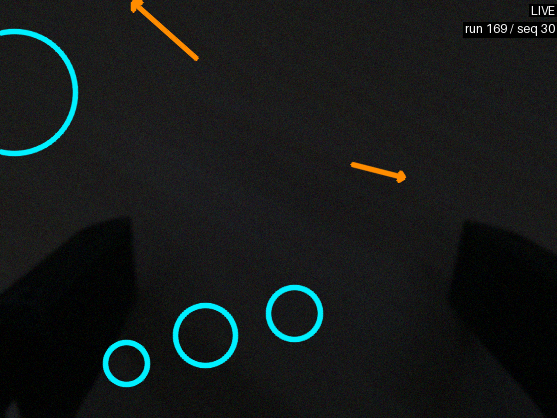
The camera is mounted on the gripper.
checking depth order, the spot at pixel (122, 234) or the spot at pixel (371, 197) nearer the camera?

The spot at pixel (122, 234).

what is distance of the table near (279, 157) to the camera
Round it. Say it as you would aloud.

Twelve centimetres.

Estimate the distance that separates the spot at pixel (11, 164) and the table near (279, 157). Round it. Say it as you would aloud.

Nine centimetres.

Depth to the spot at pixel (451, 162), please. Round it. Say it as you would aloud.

Thirteen centimetres.

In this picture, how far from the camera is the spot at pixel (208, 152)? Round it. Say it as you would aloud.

Twelve centimetres.

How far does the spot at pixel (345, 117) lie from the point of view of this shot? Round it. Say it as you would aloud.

Thirteen centimetres.

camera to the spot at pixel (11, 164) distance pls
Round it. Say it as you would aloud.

Twelve centimetres.

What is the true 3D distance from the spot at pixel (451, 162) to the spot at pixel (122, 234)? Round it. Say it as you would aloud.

Ten centimetres.

